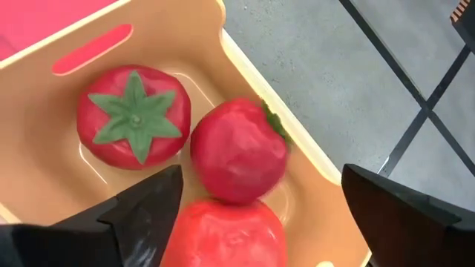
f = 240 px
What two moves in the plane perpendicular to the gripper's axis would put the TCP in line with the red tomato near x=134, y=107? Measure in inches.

2.6 inches left; 1.0 inches up

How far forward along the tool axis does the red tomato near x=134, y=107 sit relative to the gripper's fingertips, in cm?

roughly 2.8 centimetres

